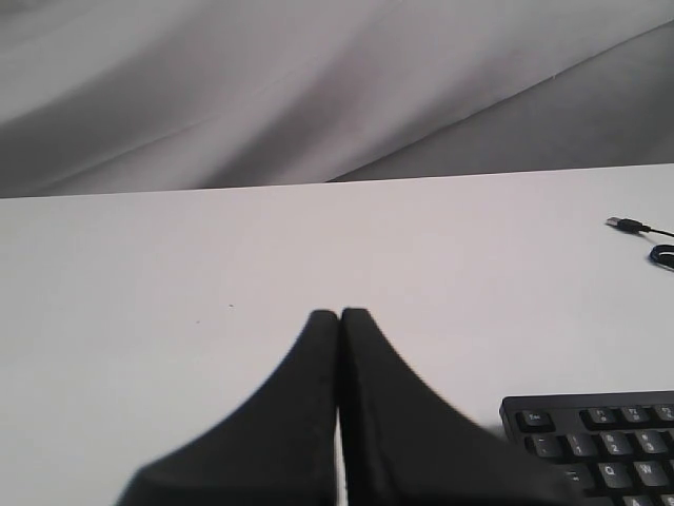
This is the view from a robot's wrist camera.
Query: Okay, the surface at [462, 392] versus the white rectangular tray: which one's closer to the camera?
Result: I can't answer that: there isn't a white rectangular tray in the photo.
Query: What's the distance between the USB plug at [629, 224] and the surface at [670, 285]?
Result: 9.4 cm.
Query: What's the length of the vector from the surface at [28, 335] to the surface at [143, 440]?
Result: 17.1 cm.
